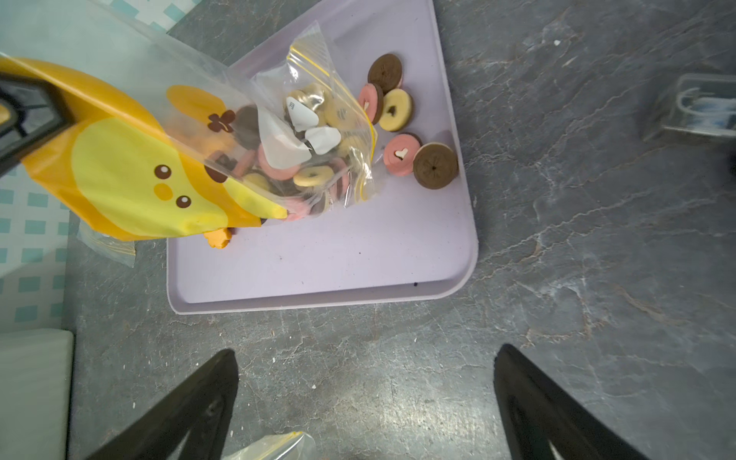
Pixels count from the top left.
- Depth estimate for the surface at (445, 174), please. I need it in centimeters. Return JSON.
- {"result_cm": 18.8}
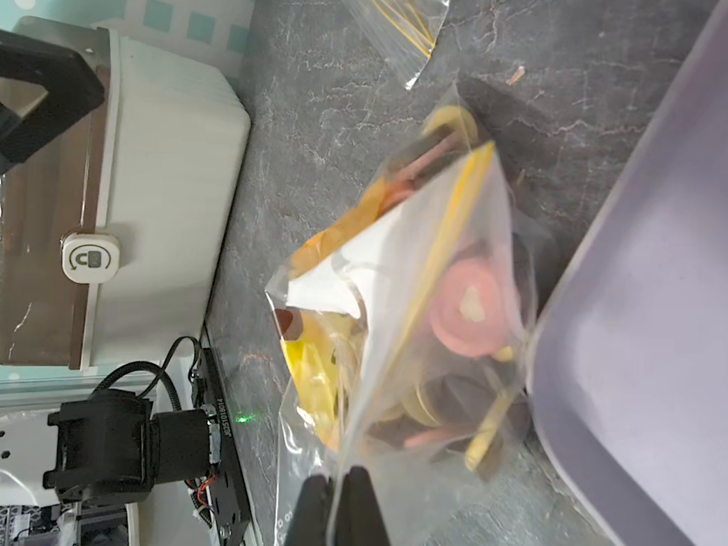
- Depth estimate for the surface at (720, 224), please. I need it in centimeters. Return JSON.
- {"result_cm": 13.4}
